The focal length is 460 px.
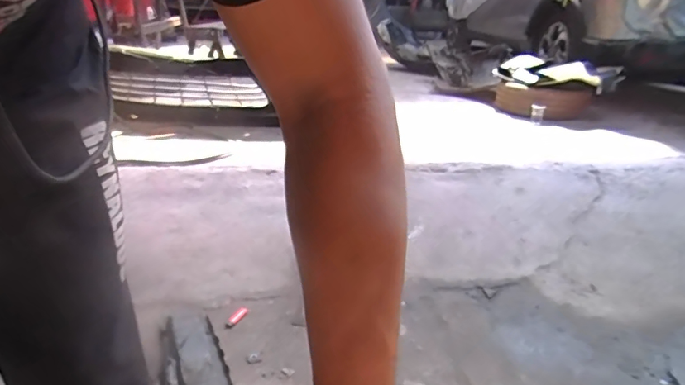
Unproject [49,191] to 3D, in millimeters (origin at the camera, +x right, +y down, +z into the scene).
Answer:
(-288, -1, 455)

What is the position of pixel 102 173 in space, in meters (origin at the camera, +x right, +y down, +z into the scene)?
(-0.249, -0.020, 0.483)

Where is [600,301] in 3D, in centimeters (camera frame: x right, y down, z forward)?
(75.8, 32.3, 136.5)

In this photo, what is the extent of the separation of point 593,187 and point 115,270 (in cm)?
194.5

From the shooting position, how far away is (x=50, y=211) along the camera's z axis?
1.506 feet

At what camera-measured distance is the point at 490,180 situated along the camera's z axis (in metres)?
1.841

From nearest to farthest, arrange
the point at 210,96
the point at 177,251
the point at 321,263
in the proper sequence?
the point at 321,263 < the point at 177,251 < the point at 210,96

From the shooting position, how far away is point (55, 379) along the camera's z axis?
50.0 cm

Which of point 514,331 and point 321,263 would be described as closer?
point 321,263

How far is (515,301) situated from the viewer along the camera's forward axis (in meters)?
1.389

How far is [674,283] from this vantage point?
56.35 inches

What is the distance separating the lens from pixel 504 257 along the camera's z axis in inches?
62.78

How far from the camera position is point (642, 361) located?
1158 millimetres

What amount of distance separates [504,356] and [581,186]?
3.403ft

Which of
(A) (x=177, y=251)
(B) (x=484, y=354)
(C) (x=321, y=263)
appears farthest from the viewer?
(A) (x=177, y=251)

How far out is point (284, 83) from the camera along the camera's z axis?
0.868 feet

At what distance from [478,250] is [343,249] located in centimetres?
141.7

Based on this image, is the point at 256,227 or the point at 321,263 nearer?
the point at 321,263

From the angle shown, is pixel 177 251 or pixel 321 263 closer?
pixel 321 263

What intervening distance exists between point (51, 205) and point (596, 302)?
4.631 feet

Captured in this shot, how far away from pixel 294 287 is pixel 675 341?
1057 mm

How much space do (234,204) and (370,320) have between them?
148.6 centimetres

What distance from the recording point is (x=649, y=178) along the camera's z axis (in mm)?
1962
